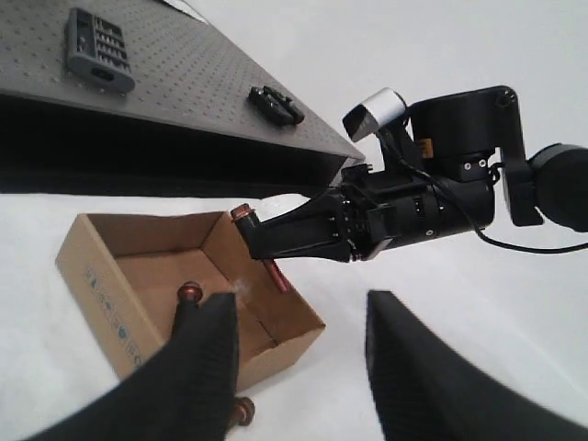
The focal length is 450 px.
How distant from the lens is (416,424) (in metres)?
0.076

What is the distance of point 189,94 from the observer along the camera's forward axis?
2.071 feet

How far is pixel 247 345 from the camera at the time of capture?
1.243 feet

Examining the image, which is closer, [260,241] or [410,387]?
[410,387]

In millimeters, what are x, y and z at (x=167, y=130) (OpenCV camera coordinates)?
(-146, -81, 522)

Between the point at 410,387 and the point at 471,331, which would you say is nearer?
the point at 410,387

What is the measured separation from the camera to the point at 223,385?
0.100m

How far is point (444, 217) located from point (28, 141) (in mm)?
368

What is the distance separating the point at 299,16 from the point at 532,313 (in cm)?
75.0

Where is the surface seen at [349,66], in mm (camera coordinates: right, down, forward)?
(114, -280, 945)

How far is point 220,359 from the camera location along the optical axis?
3.83 inches

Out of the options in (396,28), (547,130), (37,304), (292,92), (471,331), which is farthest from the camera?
(292,92)

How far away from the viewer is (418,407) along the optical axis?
0.248 feet

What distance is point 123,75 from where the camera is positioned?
50.0 cm

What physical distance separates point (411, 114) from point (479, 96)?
1.73 inches

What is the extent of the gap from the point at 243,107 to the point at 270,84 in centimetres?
26.5

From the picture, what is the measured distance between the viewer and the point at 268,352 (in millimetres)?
315

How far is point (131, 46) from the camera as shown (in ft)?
2.146

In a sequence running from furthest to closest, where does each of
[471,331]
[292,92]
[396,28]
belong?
[292,92] > [396,28] > [471,331]

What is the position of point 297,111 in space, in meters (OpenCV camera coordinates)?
(0.005, -0.159, 0.806)

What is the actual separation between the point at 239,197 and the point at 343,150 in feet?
1.053

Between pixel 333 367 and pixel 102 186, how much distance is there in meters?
0.288

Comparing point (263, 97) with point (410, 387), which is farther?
point (263, 97)
